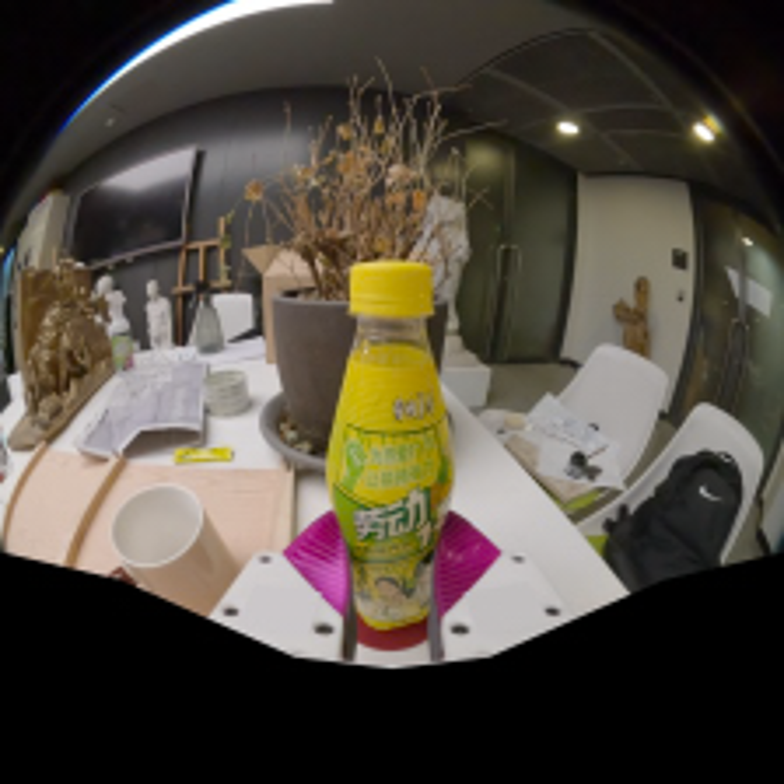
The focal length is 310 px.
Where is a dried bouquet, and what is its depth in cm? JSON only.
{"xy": [348, 190], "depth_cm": 37.0}
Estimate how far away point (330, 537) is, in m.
0.112
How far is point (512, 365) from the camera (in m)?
3.378
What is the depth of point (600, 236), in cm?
267.6
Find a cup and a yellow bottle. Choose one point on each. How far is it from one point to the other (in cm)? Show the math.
Cup: pixel (166, 537), depth: about 17.8 cm
Yellow bottle: pixel (390, 470), depth: about 9.9 cm
Offset in the image plane: about 21.2 cm
Depth offset = 17.8 - 9.9 = 7.9 cm
Straight-line distance = sqrt(offset in the image plane^2 + depth offset^2) = sqrt(21.2^2 + 7.9^2) = 22.6 cm
